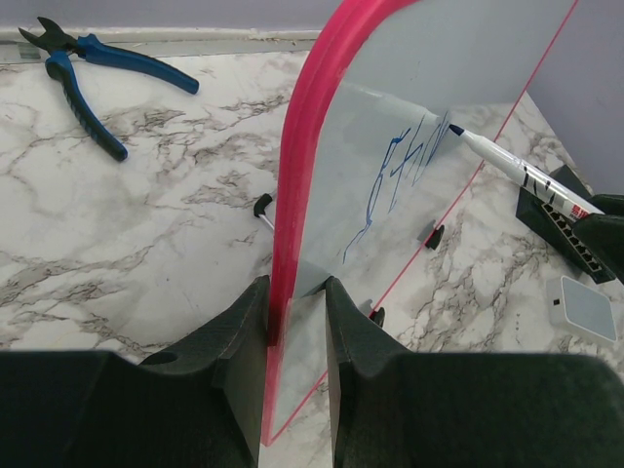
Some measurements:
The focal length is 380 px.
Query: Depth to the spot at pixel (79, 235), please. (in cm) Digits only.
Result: 30
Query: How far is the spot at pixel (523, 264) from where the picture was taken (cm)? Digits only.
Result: 53
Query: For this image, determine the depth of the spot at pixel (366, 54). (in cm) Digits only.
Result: 9
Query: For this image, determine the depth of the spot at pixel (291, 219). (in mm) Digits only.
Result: 99
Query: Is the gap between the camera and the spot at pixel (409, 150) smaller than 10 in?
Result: Yes
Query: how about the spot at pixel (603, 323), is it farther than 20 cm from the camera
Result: Yes
